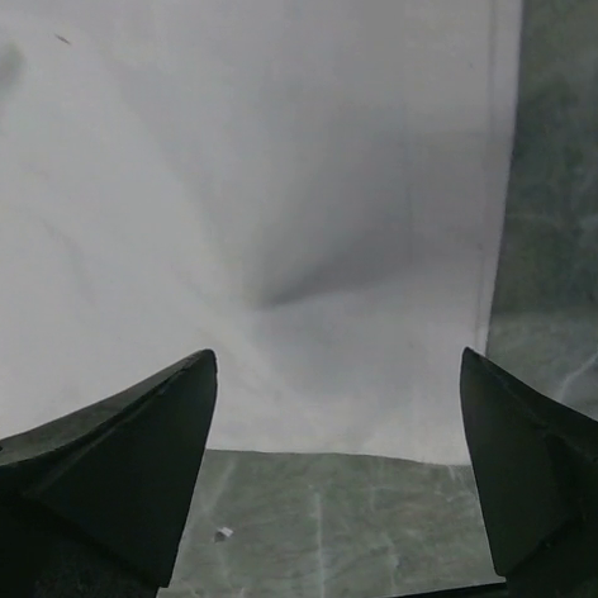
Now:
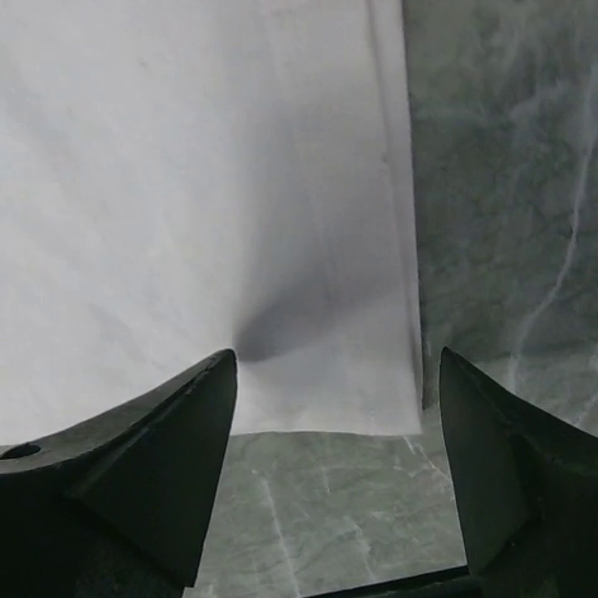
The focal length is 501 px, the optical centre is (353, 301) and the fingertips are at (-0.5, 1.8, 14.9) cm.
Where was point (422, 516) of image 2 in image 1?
[450, 537]
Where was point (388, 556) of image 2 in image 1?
[413, 572]
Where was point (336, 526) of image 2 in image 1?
[372, 541]
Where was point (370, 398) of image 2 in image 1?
[428, 431]
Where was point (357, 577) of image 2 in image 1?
[381, 589]
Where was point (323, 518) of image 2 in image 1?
[362, 533]
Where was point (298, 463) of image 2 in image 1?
[351, 481]
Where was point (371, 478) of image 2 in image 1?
[413, 500]
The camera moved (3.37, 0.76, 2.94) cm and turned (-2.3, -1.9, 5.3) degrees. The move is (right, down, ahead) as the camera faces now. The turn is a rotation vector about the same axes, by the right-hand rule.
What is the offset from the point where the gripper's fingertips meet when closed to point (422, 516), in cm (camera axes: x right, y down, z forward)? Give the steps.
Same point in image 1: (450, 537)
Lens distortion: small
Without the rotation = (450, 537) rotated by (2.3, 1.9, -5.3) degrees = (486, 504)
Parallax in x = 486 - 422 = 64 px
Pixels from centre = 486 - 353 = 133 px
Depth = (focal length * move right - pixels from centre * move ahead) / parallax = (501 * 3.37 - 133 * 2.94) / 64 = (1688.37 - 391.02) / 64 = 1297.35 / 64 = 20.3 cm
Right of the camera = (x - centre x) * depth / focal length = (422 - 353) * 20.3 / 501 = 2.8 cm
Down from the camera = (y - centre y) * depth / focal length = (516 - 301) * 20.3 / 501 = 8.7 cm
Offset = (right, down, depth) - fingertips = (2.8, 8.7, 20.3) - (-0.5, 1.8, 14.9) = (3.3, 6.9, 5.4) cm
Between the fingers? no
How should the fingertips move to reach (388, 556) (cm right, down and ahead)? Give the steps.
Same point in image 1: (413, 572)
Lens distortion: small
Without the rotation = (413, 572) rotated by (2.3, 1.9, -5.3) degrees = (452, 541)
Parallax in x = 452 - 388 = 64 px
Pixels from centre = 452 - 353 = 99 px
Depth = (focal length * move right - pixels from centre * move ahead) / parallax = (501 * 3.37 - 99 * 2.94) / 64 = (1688.37 - 291.06) / 64 = 1397.31 / 64 = 21.8 cm
Right of the camera ~ 1.5 cm
Down from the camera ~ 11.2 cm
Offset = (right, down, depth) - fingertips = (1.5, 11.2, 21.8) - (-0.5, 1.8, 14.9) = (2.0, 9.4, 6.9) cm
Between the fingers? no
